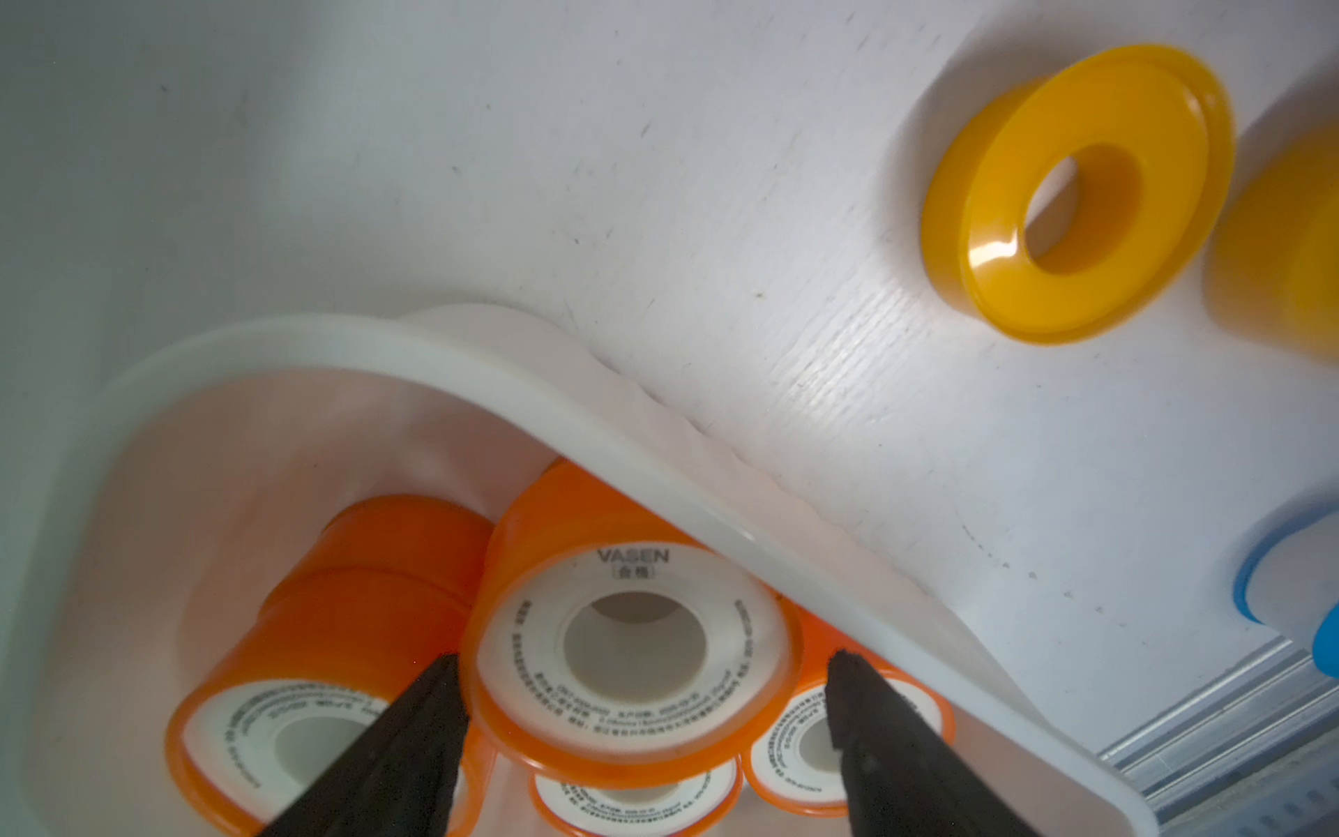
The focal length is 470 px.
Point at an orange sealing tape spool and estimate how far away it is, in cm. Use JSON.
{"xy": [1132, 114], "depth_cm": 9.5}
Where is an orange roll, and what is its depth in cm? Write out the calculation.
Location: (681, 809)
Edge pixels: (538, 811), (739, 796)
Size in the image = sqrt((739 - 538)**2 + (811 - 796)**2) = 202 px
True size ~ 6.8 cm
Depth = focal length * true size / size in the image = 470 * 6.8 / 202 = 15.8 cm
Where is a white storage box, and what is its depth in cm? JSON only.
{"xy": [137, 577], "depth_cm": 8.9}
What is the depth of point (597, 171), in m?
0.109
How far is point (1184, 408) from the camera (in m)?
0.139
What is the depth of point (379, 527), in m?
0.126
